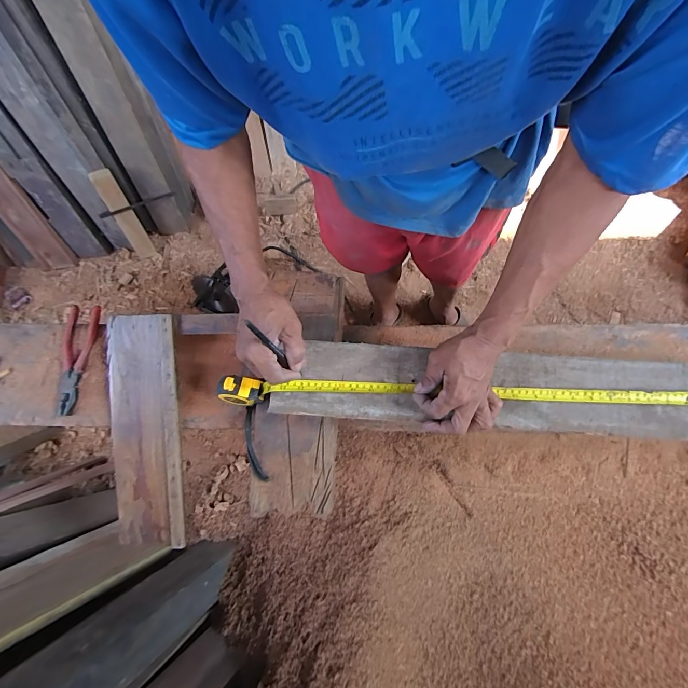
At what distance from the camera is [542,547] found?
2.165 feet

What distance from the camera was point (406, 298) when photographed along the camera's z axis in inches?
49.73

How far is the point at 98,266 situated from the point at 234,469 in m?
0.96

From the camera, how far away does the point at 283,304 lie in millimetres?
452

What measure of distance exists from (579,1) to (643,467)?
83.0 cm

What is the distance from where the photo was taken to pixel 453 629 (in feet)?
2.05

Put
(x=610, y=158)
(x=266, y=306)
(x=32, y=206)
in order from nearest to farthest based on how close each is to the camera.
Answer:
(x=610, y=158) < (x=266, y=306) < (x=32, y=206)

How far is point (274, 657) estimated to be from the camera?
647 millimetres

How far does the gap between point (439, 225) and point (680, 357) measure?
42.9cm

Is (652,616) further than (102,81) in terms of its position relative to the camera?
No

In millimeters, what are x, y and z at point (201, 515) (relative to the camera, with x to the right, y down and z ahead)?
(-351, 421, 873)

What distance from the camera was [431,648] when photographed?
2.041 feet

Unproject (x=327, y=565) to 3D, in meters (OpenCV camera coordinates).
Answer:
(-0.033, 0.452, 0.727)

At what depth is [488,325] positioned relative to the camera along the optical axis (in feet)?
1.41

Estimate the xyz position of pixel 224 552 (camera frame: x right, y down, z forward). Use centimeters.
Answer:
(-27.1, 47.5, 81.1)

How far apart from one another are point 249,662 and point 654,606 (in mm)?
726

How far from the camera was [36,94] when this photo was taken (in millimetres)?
919

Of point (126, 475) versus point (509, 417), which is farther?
point (126, 475)

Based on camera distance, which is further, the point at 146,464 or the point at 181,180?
the point at 181,180

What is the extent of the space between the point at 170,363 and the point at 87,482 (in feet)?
2.23

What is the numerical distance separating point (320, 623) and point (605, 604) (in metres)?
0.49

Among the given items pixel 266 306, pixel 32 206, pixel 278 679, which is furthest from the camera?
pixel 32 206

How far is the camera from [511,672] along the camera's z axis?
56.3 centimetres
